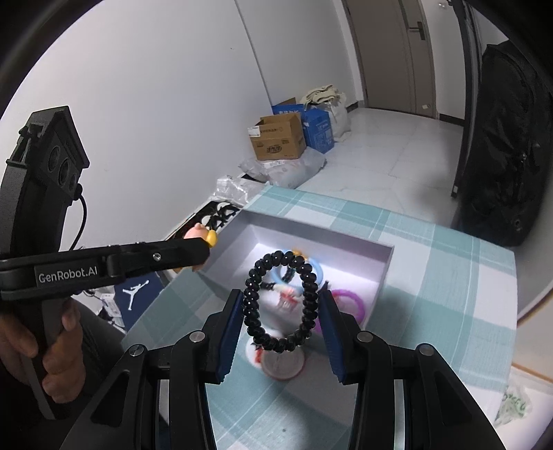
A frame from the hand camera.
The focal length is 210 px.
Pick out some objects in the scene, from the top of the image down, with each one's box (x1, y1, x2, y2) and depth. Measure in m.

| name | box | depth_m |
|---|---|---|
| white plastic bag | [316, 93, 351, 142] | 1.310 |
| blue cardboard box | [272, 104, 334, 154] | 1.149 |
| brown cardboard box | [248, 113, 306, 161] | 1.017 |
| white plastic bag | [239, 147, 326, 189] | 1.049 |
| white plastic bag | [210, 176, 264, 207] | 1.062 |
| white open box | [199, 210, 393, 335] | 0.211 |
| blue cardboard box | [114, 272, 163, 331] | 0.713 |

